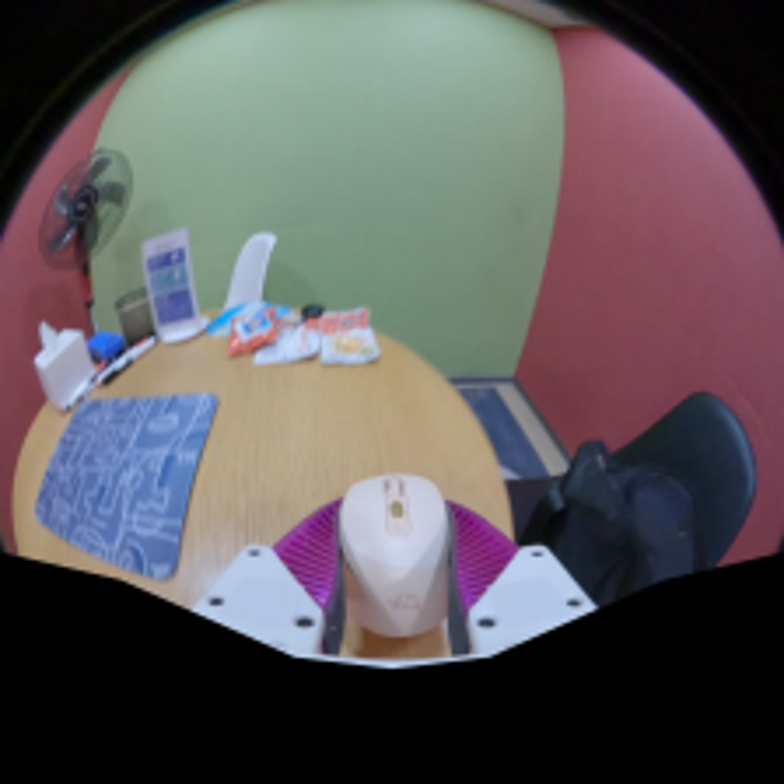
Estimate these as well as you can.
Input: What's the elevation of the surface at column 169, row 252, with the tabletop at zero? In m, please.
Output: 0.165
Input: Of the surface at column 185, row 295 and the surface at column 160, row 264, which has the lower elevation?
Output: surface at column 185, row 295
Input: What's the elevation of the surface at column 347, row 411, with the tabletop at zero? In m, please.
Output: 0.000
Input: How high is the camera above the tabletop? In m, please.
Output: 0.234
